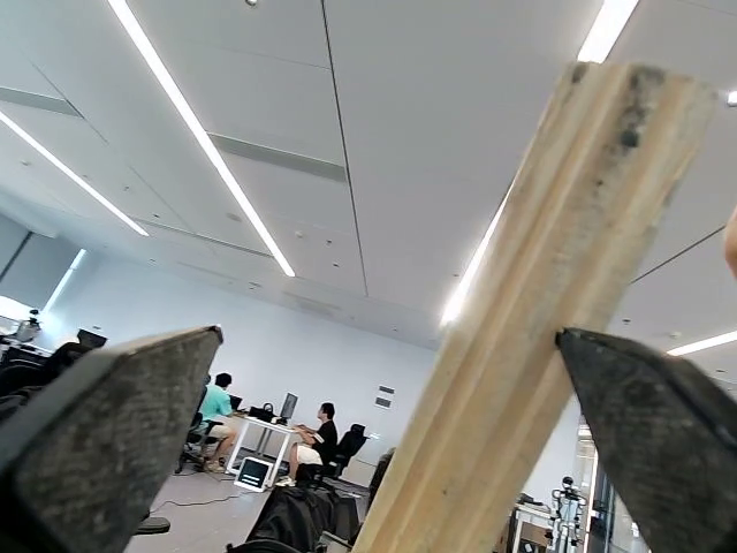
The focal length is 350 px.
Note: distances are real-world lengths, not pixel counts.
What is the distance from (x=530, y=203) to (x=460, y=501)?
0.095 metres

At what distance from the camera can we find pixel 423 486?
105mm

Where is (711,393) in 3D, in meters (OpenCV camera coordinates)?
(0.052, 0.014, 0.054)

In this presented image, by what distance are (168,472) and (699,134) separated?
0.167 meters

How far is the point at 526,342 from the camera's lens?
108 millimetres

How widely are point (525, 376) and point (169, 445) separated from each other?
0.090m

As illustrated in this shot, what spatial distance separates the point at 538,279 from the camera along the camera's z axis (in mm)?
112

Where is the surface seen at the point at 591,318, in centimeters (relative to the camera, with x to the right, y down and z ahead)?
(6.3, 0.5, 10.4)

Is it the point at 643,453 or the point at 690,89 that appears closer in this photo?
the point at 643,453

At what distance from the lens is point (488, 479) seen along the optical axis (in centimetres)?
9.4

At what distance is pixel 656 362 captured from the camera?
63mm

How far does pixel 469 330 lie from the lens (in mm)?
122

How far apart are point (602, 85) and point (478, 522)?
0.445 feet

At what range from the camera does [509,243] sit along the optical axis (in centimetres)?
11.9

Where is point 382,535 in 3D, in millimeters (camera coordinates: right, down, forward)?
(1, 84, 126)

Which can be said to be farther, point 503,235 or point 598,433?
point 503,235

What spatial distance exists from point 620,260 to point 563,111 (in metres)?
0.053

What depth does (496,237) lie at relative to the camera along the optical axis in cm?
12.3

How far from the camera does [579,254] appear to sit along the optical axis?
110 millimetres

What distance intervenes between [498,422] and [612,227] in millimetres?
70

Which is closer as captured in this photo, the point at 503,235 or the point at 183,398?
the point at 183,398
